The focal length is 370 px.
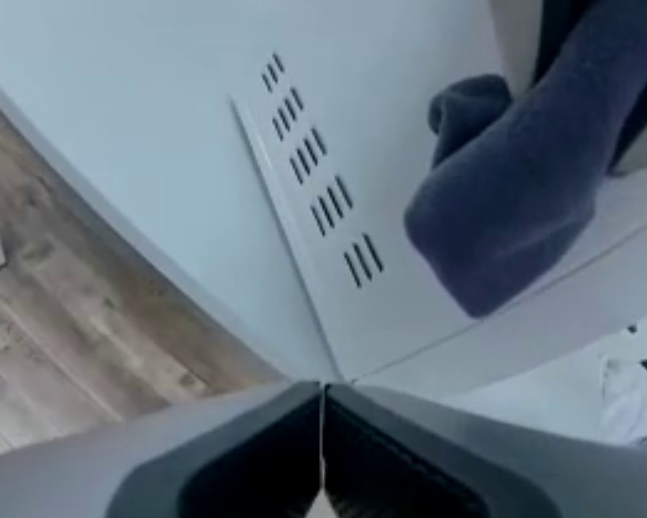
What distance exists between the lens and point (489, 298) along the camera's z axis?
0.11 metres

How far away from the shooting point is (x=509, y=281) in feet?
0.35

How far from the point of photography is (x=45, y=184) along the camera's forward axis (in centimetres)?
93.4

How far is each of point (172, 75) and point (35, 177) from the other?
93.5cm

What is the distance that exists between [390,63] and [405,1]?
0.04 metres

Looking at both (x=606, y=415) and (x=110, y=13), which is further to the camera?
(x=606, y=415)

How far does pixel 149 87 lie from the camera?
29.0 centimetres

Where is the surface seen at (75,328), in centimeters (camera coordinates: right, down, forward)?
(-61.3, 18.6, 83.4)

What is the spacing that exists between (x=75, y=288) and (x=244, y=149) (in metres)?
0.82

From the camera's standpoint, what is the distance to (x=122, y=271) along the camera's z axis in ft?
3.20

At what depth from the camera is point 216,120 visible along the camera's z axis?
1.030 ft

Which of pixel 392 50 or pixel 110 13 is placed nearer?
pixel 392 50

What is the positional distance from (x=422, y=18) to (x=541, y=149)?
0.14m

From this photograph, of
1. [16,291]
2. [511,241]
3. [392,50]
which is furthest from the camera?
[16,291]

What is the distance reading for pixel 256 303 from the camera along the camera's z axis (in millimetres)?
251

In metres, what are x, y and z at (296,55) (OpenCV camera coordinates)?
(-0.019, -0.143, 0.239)

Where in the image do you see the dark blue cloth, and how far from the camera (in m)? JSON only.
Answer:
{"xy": [536, 179], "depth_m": 0.082}

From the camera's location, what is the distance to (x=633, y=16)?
0.06 meters
